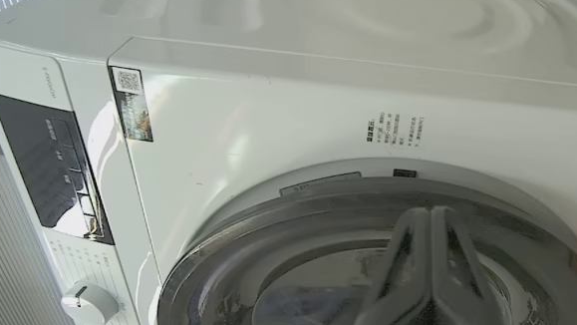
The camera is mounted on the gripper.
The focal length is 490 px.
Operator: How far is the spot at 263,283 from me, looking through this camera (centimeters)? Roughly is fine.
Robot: about 51 cm
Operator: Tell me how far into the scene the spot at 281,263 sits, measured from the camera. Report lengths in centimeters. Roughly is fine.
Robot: about 49 cm
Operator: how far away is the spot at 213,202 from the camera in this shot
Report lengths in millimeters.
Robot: about 478 mm
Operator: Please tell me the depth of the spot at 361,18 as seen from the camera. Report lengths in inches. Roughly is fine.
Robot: about 19 in
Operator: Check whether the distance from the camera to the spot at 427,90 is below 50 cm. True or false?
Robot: true
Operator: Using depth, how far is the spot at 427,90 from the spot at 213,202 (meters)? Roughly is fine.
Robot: about 0.22 m
